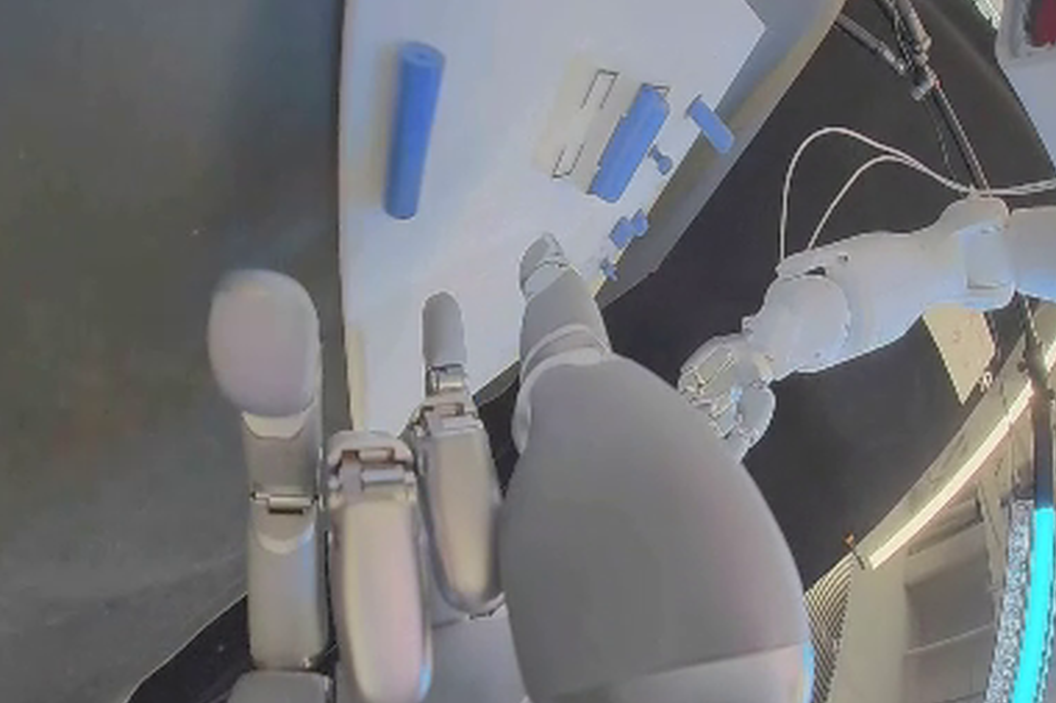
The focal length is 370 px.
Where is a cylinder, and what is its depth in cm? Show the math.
Position in the image: (409, 129)
Endpoints: (405, 219), (421, 42)
Apparent span = sqrt((421 - 405)**2 + (219 - 42)**2) = 178 px
True span ~ 4.9 cm
Depth = focal length * true span / apparent span = 370 * 4.9 / 178 = 10.2 cm
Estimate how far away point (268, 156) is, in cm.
8.8
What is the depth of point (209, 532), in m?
0.19
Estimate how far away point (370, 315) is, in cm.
17.9
